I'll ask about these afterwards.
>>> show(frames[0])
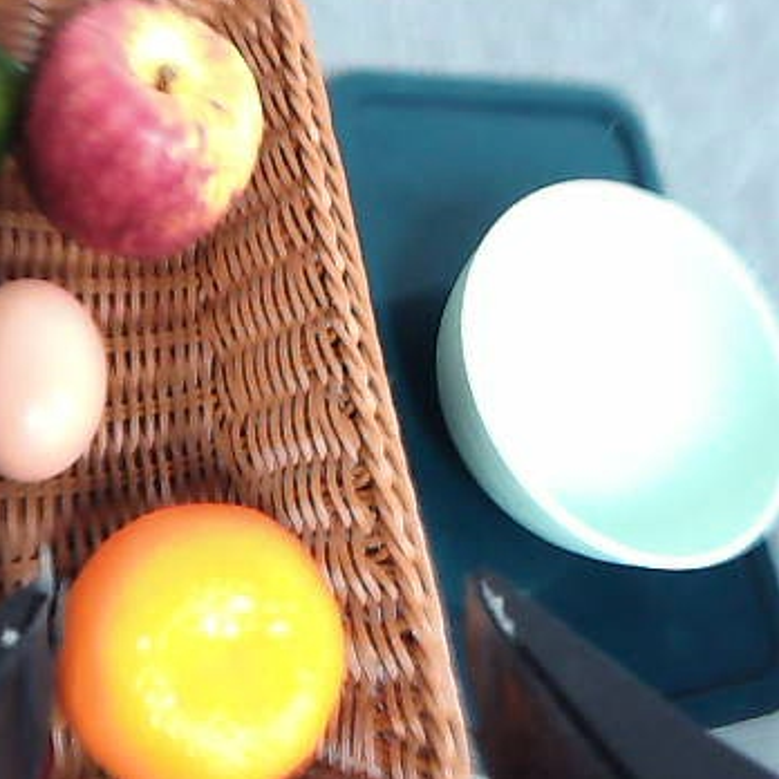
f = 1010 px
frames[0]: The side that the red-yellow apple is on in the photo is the left.
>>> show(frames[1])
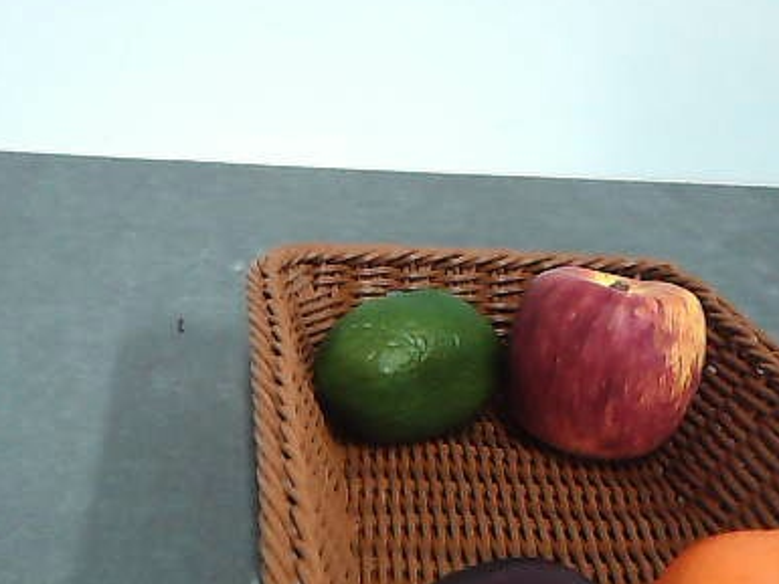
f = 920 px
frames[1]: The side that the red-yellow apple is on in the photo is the right.
